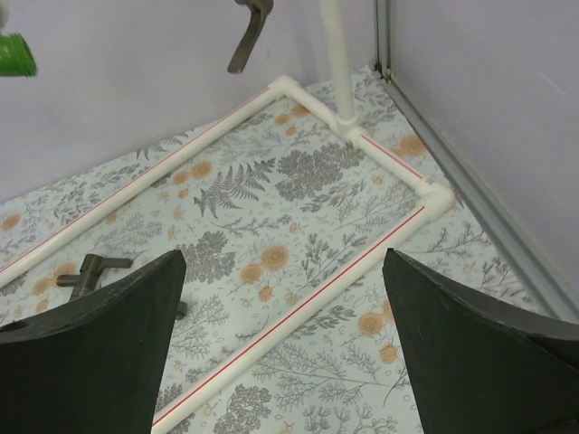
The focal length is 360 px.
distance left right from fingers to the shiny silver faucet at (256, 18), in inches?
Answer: left: 0.7 in
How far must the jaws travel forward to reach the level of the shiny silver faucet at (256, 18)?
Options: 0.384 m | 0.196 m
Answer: 0.196 m
